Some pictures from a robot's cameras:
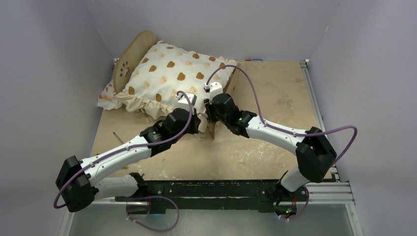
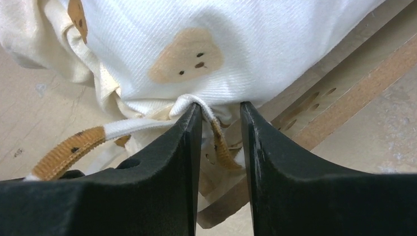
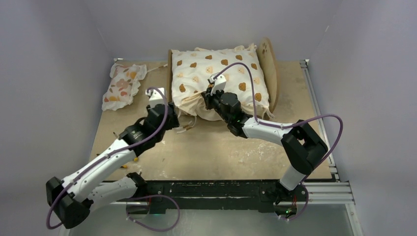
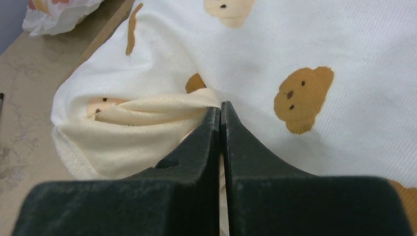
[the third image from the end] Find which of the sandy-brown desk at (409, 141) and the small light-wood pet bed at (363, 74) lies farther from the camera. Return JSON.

{"value": "sandy-brown desk"}

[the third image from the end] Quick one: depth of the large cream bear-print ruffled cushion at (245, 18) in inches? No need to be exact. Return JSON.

{"value_in": 4}

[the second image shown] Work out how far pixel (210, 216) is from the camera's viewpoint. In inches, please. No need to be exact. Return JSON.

{"value_in": 6}

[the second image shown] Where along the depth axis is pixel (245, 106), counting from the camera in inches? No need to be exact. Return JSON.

{"value_in": 5}

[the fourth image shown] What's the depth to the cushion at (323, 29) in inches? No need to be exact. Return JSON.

{"value_in": 6}

